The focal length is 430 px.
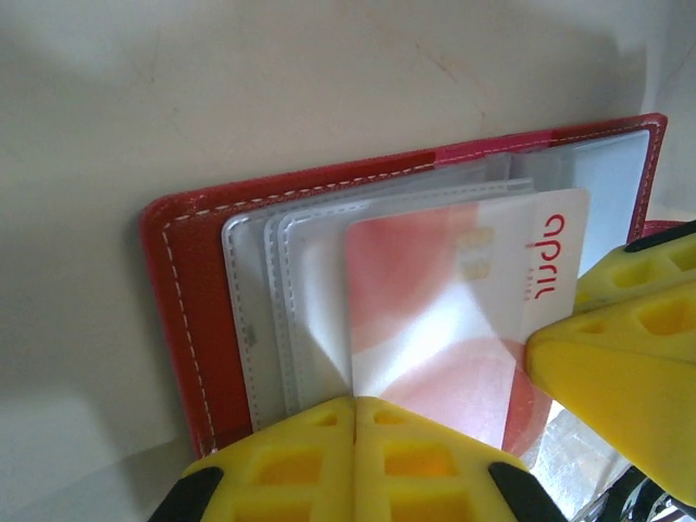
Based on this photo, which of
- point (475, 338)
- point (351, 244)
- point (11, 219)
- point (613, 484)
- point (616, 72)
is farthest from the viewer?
point (613, 484)

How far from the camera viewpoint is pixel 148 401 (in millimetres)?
76

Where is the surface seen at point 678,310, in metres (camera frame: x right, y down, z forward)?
(0.068, 0.010, 0.087)

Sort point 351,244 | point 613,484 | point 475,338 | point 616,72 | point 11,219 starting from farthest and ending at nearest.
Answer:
point 613,484 > point 616,72 > point 475,338 > point 351,244 > point 11,219

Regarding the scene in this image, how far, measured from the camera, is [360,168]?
0.08 metres

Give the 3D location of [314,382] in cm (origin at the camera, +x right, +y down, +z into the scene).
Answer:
(-0.7, 2.5, 8.6)

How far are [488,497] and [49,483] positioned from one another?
0.07 m

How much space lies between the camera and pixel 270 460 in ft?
0.23

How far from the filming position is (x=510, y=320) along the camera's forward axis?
0.10m

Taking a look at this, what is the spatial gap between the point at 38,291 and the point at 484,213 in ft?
0.26

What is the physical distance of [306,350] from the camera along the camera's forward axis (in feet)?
0.27

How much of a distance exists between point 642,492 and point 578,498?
0.364 ft

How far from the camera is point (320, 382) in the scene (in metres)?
0.09

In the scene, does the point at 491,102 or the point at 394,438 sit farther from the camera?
the point at 491,102

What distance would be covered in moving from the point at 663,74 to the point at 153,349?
0.556 feet

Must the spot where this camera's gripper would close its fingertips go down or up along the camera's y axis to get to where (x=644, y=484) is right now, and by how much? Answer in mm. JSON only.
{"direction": "down", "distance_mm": 133}

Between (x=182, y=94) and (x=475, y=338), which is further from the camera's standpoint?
(x=475, y=338)

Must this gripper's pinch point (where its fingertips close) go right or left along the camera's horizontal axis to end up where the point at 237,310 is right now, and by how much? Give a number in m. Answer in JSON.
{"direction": "left", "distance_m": 0.021}

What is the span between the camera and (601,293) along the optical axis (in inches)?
4.08

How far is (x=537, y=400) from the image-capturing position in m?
0.12

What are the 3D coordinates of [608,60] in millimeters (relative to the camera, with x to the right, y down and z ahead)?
(73, -56, 119)

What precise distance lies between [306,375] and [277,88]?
0.05 meters

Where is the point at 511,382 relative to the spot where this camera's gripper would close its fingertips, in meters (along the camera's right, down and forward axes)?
(0.042, -0.002, 0.021)

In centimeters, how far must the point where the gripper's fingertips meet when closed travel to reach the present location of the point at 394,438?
2.3

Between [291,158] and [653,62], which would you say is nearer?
[291,158]

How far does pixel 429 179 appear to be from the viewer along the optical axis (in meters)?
0.09

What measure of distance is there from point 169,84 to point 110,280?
3.1 centimetres
